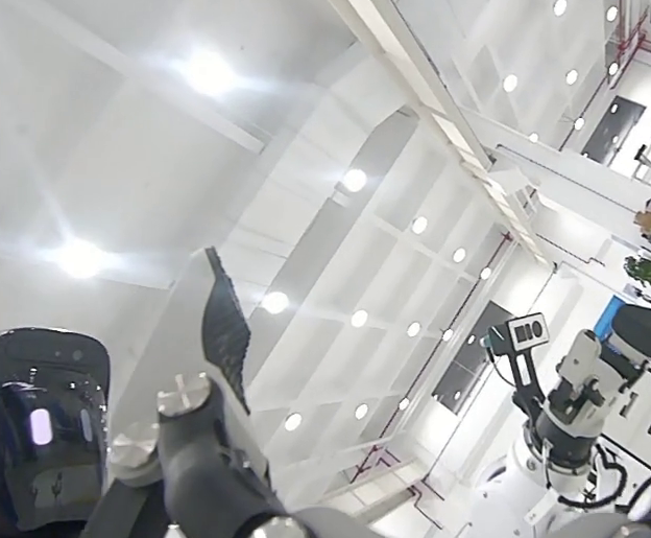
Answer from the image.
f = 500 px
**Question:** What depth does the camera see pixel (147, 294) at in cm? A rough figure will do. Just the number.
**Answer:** 567

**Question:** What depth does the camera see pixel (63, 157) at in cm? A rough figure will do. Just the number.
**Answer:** 452

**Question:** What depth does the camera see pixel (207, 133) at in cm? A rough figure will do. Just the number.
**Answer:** 502

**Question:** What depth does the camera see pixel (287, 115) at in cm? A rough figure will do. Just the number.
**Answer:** 531

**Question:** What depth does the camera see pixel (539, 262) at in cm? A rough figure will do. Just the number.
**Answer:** 789

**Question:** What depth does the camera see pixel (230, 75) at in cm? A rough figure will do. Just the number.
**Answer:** 482

